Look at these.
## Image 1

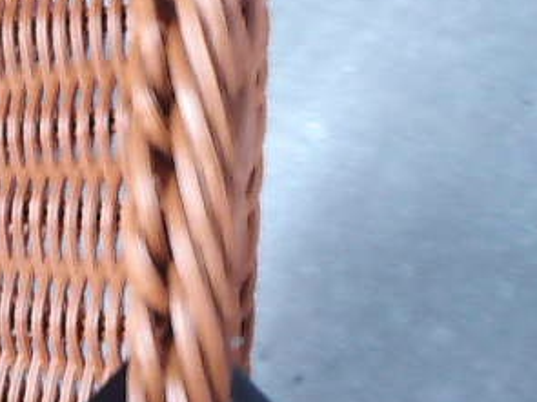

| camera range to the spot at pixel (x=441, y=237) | 0.50 m |
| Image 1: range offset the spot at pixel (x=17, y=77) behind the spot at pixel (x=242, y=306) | 0.09 m |
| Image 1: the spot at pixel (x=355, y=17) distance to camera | 0.60 m |
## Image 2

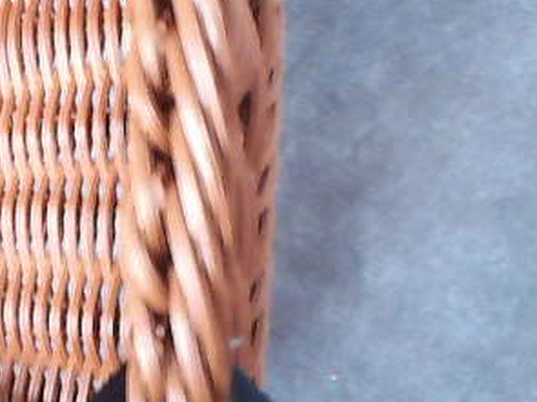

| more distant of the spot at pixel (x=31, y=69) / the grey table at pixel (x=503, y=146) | the grey table at pixel (x=503, y=146) |
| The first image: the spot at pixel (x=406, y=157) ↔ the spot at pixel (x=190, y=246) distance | 0.44 m |
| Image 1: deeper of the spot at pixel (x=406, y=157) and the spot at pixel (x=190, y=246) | the spot at pixel (x=406, y=157) |
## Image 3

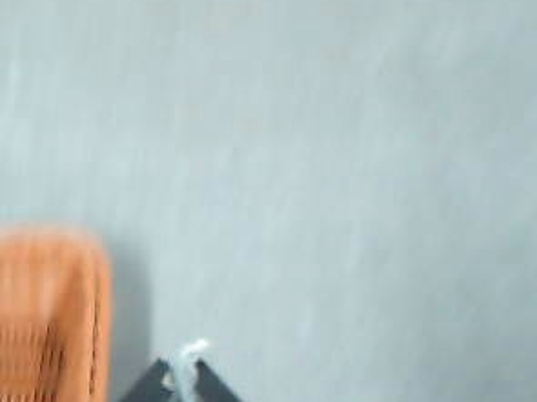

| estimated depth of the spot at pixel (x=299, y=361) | 0.51 m |
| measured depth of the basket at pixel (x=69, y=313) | 0.48 m |
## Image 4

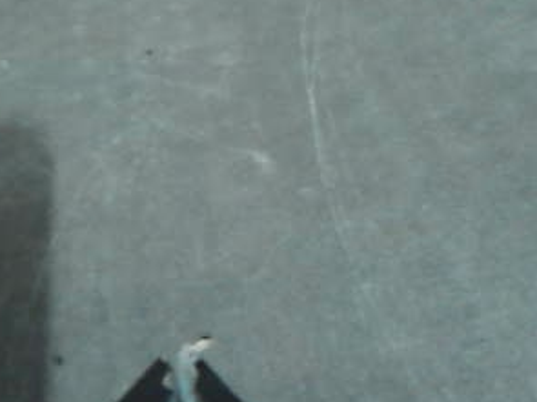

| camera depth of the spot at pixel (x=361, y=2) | 0.54 m |
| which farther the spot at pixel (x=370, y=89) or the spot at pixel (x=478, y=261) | the spot at pixel (x=370, y=89) |
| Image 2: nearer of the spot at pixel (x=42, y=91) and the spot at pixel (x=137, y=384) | the spot at pixel (x=137, y=384) |
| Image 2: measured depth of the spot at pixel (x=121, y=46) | 0.19 m |
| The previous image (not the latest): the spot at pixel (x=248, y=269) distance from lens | 0.54 m |
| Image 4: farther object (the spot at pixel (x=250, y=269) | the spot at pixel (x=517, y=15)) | the spot at pixel (x=517, y=15) |
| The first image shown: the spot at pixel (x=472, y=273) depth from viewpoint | 0.49 m |
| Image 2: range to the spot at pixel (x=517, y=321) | 0.26 m |
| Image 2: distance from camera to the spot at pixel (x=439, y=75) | 0.30 m |
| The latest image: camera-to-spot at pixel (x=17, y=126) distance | 0.41 m |
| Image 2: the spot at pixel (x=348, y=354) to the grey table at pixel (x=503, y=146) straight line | 0.09 m |
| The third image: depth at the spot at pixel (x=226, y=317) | 0.52 m |
